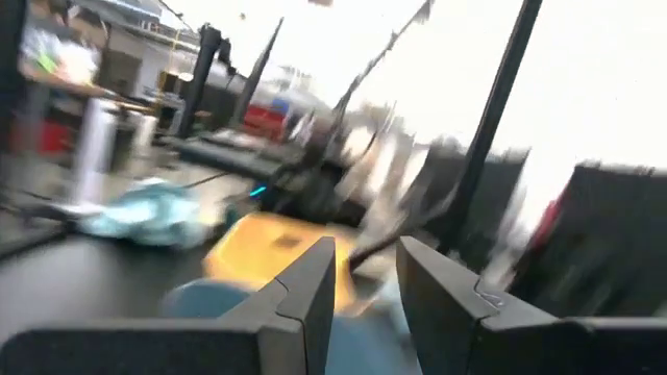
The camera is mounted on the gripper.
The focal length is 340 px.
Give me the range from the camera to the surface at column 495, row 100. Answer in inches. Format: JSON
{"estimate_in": 29.6}
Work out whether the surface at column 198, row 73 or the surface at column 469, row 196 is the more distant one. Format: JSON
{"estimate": "surface at column 198, row 73"}
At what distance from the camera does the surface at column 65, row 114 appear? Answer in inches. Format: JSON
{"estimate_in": 114.7}
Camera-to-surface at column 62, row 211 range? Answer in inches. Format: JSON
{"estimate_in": 22.3}
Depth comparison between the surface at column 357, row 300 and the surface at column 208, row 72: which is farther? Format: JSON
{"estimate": "surface at column 208, row 72"}
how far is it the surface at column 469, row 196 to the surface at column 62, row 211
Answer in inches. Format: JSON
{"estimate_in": 32.0}
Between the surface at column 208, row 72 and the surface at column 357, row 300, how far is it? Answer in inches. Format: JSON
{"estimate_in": 36.6}
